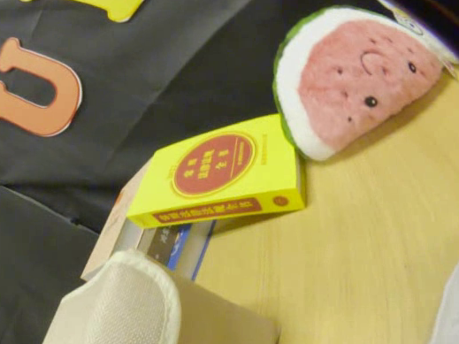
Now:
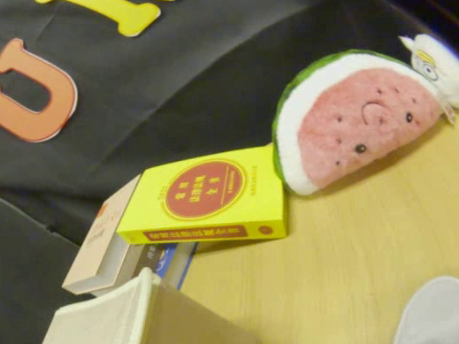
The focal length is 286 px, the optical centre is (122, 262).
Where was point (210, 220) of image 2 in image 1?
[220, 195]
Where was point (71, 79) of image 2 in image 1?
[72, 70]
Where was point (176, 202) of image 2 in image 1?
[185, 179]
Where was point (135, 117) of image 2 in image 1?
[142, 101]
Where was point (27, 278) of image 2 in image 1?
[55, 272]
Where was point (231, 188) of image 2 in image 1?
[240, 160]
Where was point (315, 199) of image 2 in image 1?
[333, 164]
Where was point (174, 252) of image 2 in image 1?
[188, 234]
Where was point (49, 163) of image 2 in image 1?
[65, 155]
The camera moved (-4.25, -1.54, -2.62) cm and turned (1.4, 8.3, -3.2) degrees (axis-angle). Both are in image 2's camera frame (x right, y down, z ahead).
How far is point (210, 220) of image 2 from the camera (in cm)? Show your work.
Match in image 1: (220, 195)
Lens distortion: too large to triangulate
Estimated depth ≈ 36.2 cm
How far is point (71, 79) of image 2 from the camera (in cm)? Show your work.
Match in image 1: (72, 70)
Lens distortion: too large to triangulate
Estimated depth ≈ 54.9 cm
